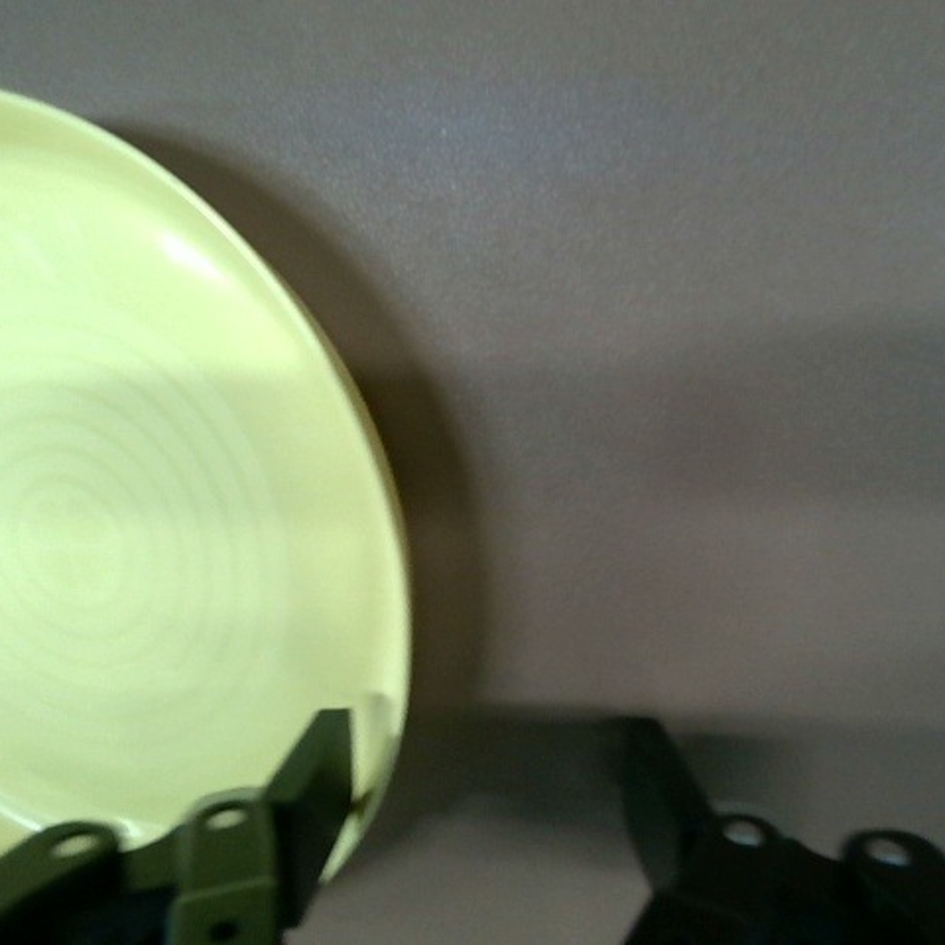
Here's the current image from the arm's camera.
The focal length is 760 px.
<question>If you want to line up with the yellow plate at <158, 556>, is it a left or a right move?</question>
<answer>Left, that's it.</answer>
